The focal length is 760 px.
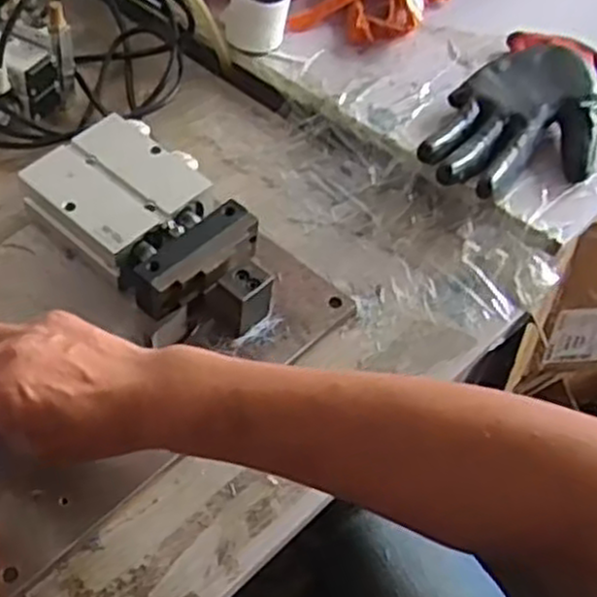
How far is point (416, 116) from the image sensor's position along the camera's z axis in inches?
27.58

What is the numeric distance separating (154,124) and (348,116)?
0.167 m

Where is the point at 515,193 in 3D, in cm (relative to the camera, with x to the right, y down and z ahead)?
(15.9, -7.3, 64.6)

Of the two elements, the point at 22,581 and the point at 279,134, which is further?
the point at 279,134

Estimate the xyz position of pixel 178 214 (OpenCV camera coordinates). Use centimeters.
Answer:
(-9.1, -5.9, 56.8)

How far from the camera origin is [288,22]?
758 millimetres

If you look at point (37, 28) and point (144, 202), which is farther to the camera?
point (37, 28)

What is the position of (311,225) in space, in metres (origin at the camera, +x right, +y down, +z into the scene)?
(0.005, -0.053, 0.636)

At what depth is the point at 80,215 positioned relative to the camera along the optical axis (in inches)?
21.42

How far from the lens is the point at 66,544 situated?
0.434m

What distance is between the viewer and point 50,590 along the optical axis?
0.417m

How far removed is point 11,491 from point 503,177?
0.432 metres

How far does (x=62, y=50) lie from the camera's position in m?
0.660

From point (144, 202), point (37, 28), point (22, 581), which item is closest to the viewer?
point (22, 581)

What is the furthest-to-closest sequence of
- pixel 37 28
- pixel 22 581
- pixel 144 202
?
pixel 37 28 > pixel 144 202 > pixel 22 581

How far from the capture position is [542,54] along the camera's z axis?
0.719 m

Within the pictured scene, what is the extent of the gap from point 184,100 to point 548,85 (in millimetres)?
300

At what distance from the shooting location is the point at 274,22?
723 millimetres

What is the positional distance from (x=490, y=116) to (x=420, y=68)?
0.343 ft

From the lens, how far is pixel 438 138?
65.8cm

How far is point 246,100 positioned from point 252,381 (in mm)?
391

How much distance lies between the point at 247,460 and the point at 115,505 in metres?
0.108

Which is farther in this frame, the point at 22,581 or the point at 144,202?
the point at 144,202
